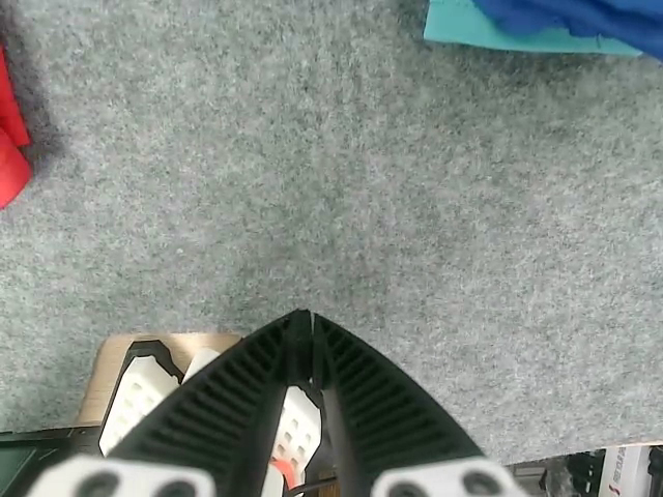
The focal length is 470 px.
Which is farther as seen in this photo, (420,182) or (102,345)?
(102,345)

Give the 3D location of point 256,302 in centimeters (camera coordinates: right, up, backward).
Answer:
(-4.0, -2.5, -21.6)

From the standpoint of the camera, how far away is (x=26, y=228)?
0.206m

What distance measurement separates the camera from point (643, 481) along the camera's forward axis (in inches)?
42.09

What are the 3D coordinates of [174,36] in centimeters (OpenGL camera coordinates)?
(-6.2, 7.9, -17.5)

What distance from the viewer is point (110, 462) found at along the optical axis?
7.3 centimetres

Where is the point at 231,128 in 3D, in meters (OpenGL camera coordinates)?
(-0.044, 0.048, -0.188)

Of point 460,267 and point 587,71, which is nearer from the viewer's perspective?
point 587,71

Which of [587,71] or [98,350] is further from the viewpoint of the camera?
[98,350]

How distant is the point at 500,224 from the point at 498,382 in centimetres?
8.5

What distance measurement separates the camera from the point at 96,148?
7.54 inches

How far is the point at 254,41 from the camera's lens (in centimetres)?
17.6

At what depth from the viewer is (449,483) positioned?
0.073m

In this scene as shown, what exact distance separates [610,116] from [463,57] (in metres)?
0.065

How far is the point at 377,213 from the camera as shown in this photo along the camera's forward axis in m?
0.201

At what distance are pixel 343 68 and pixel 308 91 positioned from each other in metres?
0.016

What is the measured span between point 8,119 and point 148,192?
5.9 cm

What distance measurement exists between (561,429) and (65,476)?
0.246 m

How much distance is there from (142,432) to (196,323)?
0.143 metres

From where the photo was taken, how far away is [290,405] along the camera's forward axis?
0.742 ft

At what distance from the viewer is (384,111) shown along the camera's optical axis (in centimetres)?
18.5
